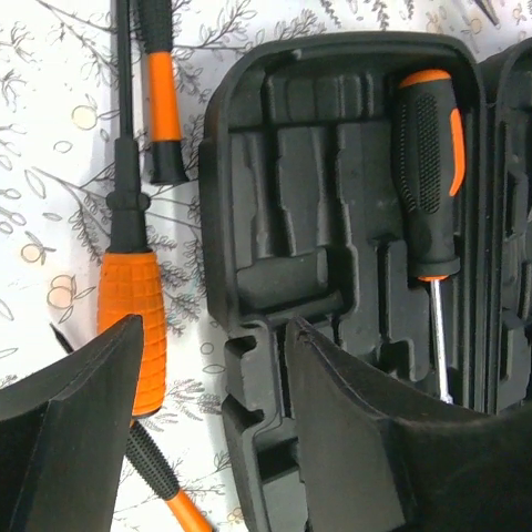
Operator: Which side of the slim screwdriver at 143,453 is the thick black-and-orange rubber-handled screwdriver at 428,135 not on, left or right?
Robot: left
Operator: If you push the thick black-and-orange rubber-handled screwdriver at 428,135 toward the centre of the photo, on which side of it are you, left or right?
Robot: right
